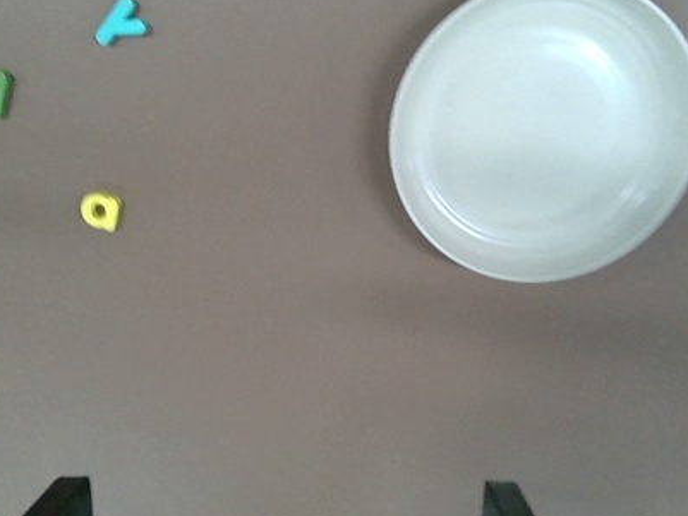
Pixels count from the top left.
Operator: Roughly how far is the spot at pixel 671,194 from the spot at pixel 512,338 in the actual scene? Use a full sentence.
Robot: A straight line from the spot at pixel 671,194 to the spot at pixel 512,338 would be 152 mm long.
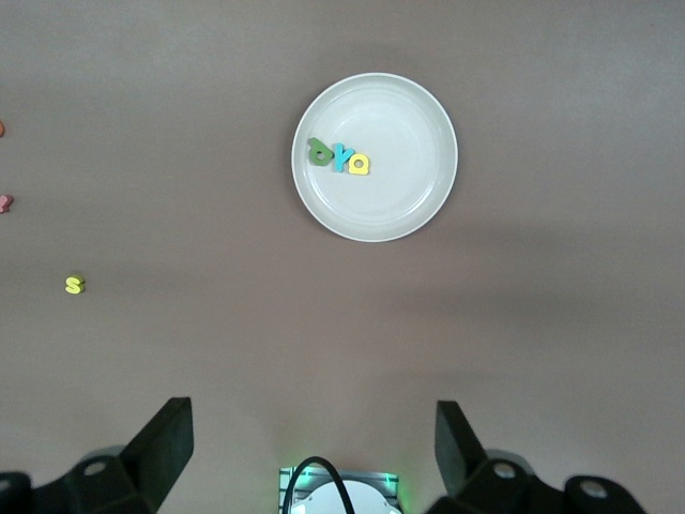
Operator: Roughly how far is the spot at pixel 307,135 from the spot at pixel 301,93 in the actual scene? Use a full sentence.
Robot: A straight line from the spot at pixel 307,135 to the spot at pixel 301,93 would be 50 mm long.
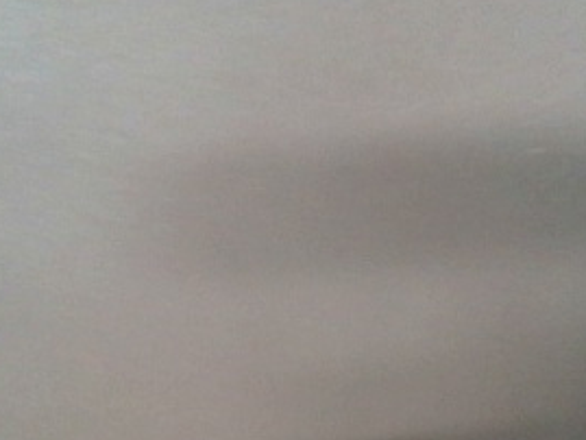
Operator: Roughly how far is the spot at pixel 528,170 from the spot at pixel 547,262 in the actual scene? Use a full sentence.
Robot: A straight line from the spot at pixel 528,170 to the spot at pixel 547,262 would be 24 mm long.
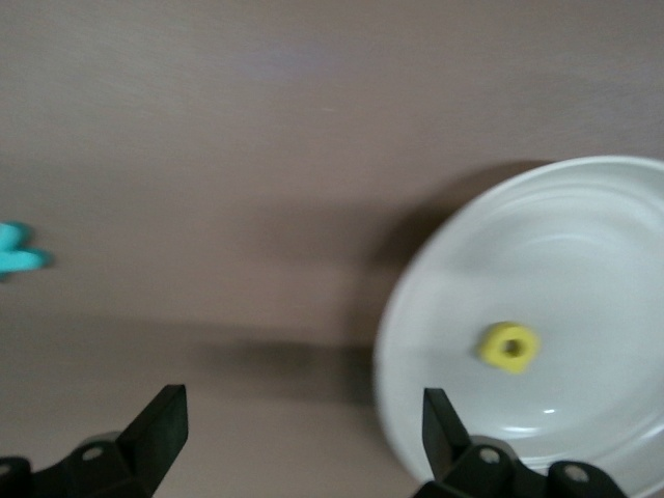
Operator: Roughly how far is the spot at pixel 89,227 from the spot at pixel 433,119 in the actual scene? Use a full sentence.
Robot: A straight line from the spot at pixel 89,227 to the spot at pixel 433,119 would be 172 mm long.
